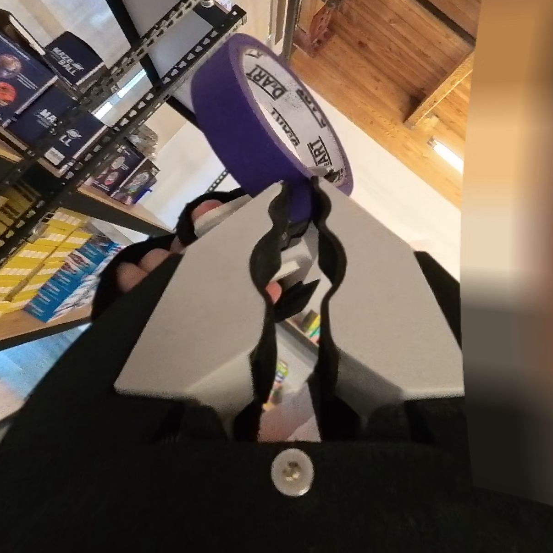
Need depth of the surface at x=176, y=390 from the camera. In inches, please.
Maybe 2.8 inches.
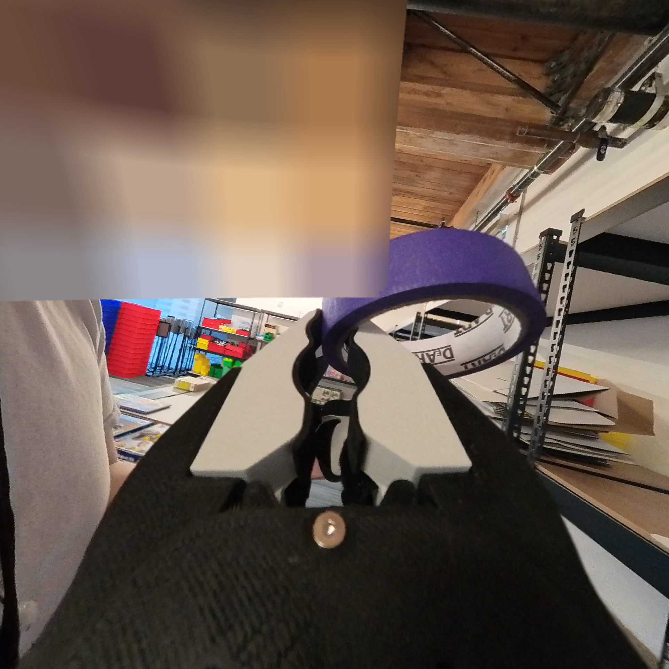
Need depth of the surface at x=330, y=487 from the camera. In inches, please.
Maybe 101.0 inches.
